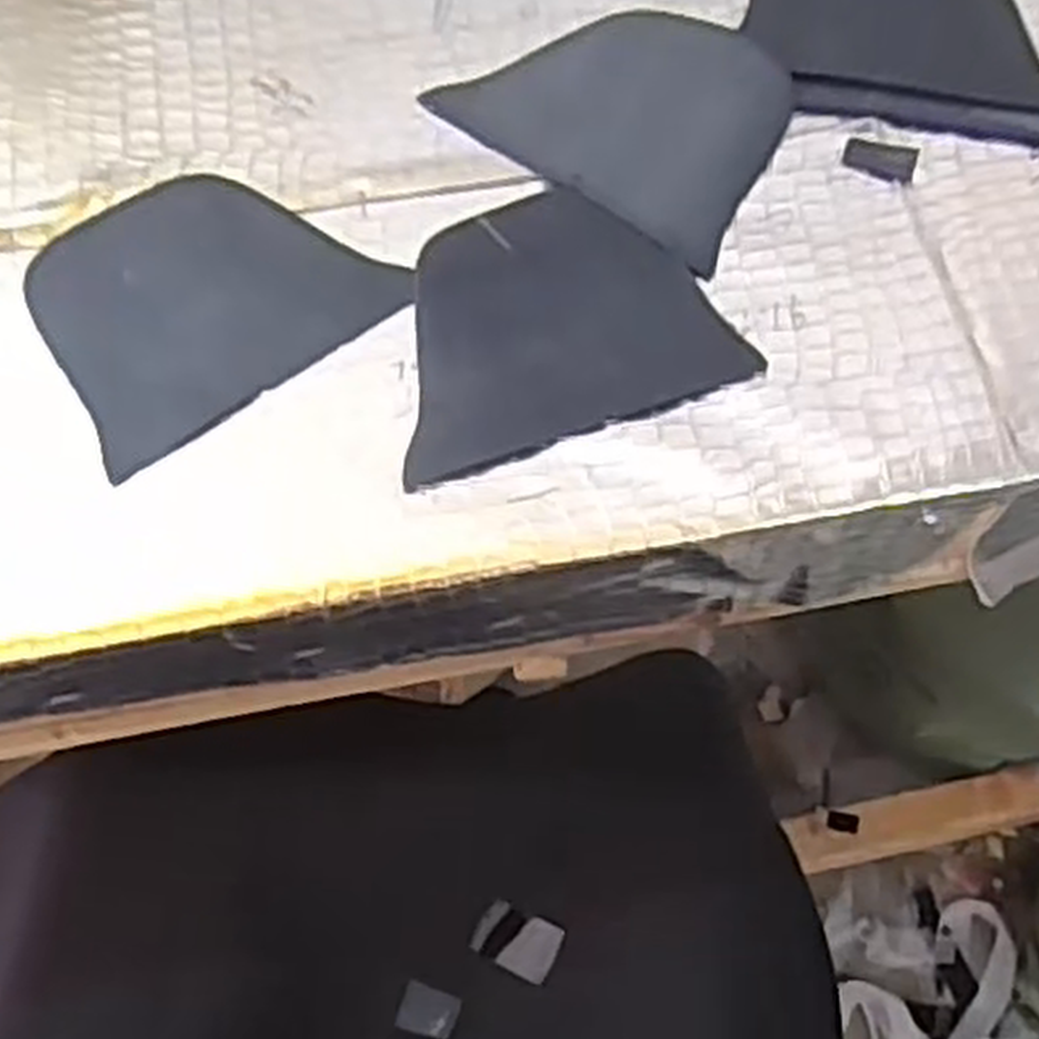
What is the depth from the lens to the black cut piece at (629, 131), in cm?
42.8
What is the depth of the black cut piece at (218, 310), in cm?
39.8
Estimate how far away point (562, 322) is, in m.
0.398
